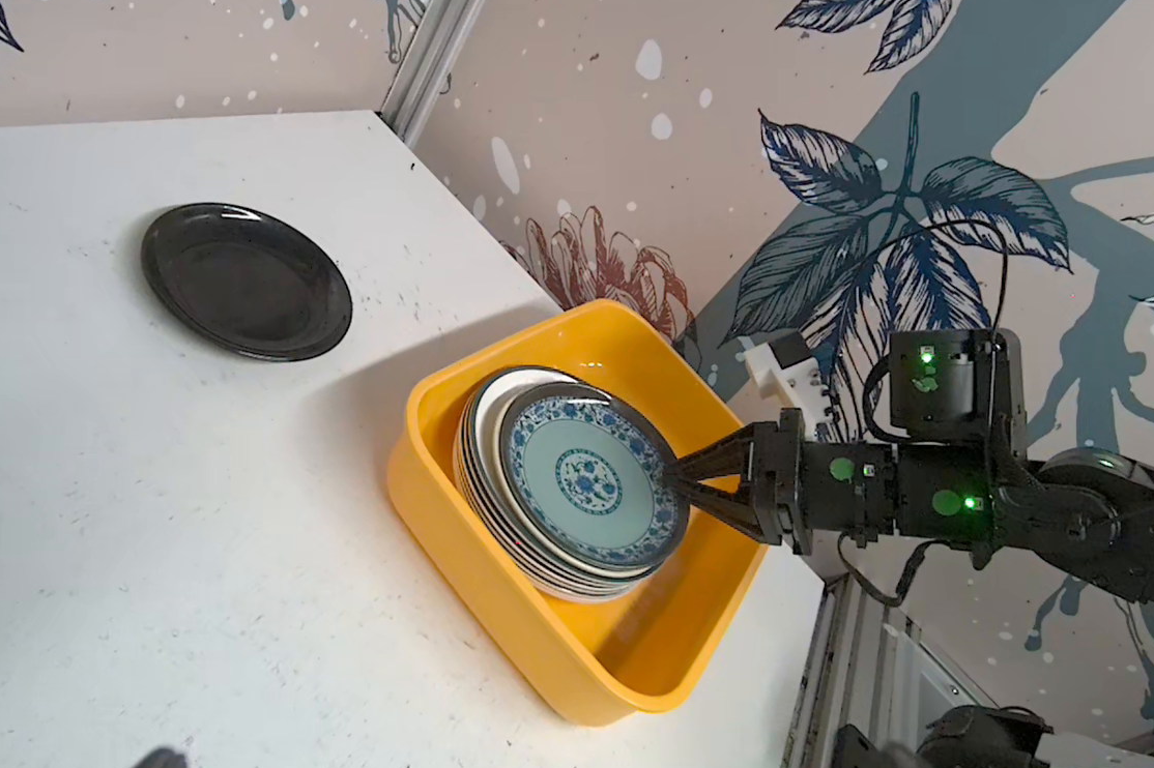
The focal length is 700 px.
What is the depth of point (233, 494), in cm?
42.1
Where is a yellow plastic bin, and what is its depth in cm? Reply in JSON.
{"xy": [635, 654], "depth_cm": 50.2}
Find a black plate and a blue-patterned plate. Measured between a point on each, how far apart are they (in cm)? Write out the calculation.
Black plate: at (241, 274), depth ≈ 53.2 cm
Blue-patterned plate: at (586, 455), depth ≈ 53.8 cm
Gap in the image plane ≈ 29.3 cm
Depth gap = 53.8 - 53.2 = 0.6 cm
Straight-line distance = sqrt(gap in the image plane^2 + depth gap^2) = sqrt(29.3^2 + 0.6^2) = 29.3 cm
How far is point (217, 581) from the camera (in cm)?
38.3
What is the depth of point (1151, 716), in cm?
67.3
